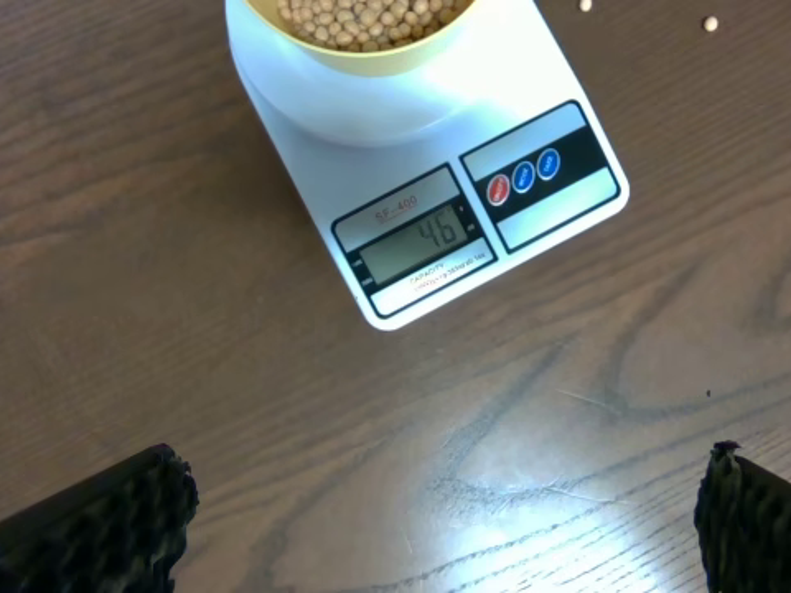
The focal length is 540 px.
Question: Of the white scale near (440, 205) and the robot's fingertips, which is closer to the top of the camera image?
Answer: The white scale near (440, 205).

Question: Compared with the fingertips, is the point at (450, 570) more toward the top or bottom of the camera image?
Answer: Bottom.

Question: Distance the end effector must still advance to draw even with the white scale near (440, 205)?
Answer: About 19.1 cm.

